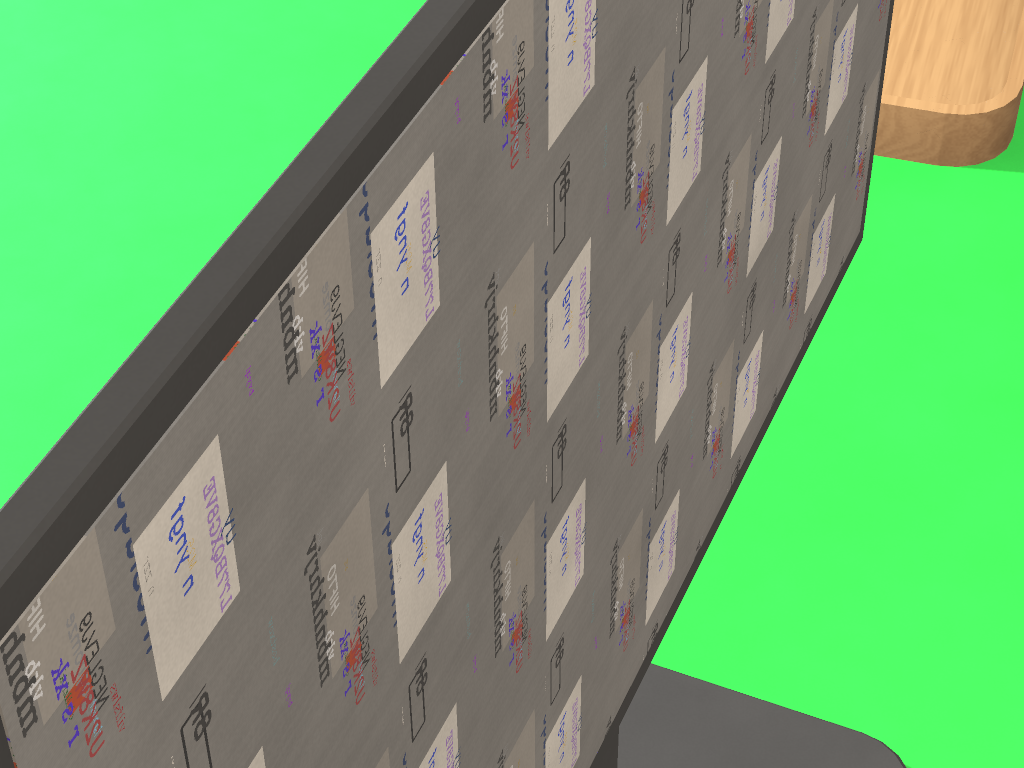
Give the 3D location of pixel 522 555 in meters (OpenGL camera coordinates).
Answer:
(0.002, -0.040, -0.504)

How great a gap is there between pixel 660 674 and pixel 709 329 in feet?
0.720

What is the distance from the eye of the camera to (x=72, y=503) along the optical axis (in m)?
0.293

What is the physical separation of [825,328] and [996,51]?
238mm

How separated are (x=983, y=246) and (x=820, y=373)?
12.1 centimetres

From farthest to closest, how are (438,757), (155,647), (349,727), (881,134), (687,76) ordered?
(881,134), (687,76), (438,757), (349,727), (155,647)

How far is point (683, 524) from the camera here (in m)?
0.662

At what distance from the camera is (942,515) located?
2.872 ft

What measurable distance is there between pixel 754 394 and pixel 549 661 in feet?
0.603

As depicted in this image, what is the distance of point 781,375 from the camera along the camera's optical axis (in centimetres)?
74.6

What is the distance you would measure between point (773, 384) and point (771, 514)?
15.0cm

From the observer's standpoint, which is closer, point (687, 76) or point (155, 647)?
point (155, 647)

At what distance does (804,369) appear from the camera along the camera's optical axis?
94.0cm

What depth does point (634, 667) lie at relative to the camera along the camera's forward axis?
65.3cm

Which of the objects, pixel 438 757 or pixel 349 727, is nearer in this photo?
pixel 349 727

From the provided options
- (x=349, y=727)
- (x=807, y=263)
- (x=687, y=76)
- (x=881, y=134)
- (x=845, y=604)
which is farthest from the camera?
(x=881, y=134)

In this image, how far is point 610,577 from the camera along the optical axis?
59.2cm

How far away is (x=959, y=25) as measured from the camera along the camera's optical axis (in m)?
1.128

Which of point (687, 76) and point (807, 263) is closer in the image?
point (687, 76)

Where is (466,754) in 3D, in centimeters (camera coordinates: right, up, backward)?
(-1.1, -8.7, -50.6)

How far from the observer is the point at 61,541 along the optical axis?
0.960 feet

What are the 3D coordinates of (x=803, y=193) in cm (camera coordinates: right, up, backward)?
(9.4, 6.2, -69.5)

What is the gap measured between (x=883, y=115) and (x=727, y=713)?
0.365m
